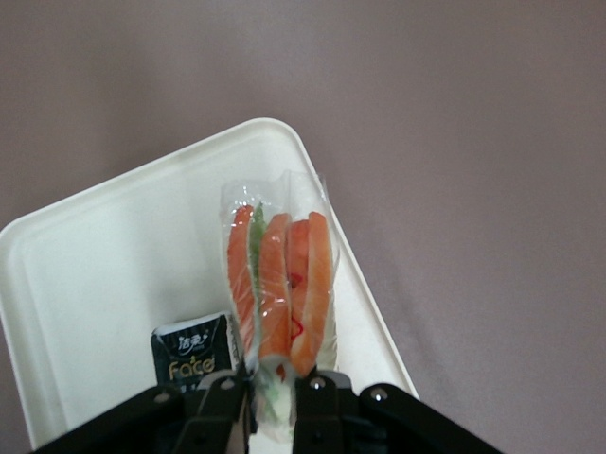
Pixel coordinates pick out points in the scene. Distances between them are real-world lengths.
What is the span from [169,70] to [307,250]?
0.867 feet

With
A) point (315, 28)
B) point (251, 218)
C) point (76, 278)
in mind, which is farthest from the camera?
point (315, 28)

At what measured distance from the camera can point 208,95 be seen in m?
0.32

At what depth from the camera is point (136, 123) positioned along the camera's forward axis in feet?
1.04

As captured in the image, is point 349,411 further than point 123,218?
No

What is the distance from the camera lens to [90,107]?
0.32m

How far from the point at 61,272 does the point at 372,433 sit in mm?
293

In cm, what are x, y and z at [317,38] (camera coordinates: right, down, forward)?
(0.9, -17.1, 32.7)

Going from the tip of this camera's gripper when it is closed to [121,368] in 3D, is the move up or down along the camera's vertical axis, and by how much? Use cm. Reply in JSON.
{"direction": "down", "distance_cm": 5.5}

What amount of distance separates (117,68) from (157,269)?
190mm

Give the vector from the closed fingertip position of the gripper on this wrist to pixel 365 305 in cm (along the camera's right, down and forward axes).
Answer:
(5.4, 0.7, 12.3)

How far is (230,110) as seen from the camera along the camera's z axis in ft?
1.04

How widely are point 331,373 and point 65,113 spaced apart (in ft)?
1.11

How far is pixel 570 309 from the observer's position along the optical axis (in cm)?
27.3

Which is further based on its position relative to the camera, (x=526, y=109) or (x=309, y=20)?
(x=309, y=20)

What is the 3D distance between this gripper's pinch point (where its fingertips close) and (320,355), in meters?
0.02

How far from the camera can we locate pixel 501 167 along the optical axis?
0.30 meters

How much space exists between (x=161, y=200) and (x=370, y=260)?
17.8cm

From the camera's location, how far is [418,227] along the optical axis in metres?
0.29

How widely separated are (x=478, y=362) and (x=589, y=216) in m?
0.15

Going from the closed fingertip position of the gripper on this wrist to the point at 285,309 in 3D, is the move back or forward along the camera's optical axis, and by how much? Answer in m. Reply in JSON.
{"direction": "back", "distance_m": 0.023}

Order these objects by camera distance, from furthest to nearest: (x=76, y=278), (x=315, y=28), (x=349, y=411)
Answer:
(x=315, y=28) → (x=76, y=278) → (x=349, y=411)

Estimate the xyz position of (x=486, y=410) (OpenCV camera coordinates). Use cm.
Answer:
(13.0, 13.3, 26.2)

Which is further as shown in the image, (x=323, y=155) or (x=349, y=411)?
(x=323, y=155)

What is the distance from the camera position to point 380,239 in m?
0.29

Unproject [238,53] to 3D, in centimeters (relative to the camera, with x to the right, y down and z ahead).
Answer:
(-6.2, -15.7, 32.7)

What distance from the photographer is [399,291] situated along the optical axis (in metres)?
0.28
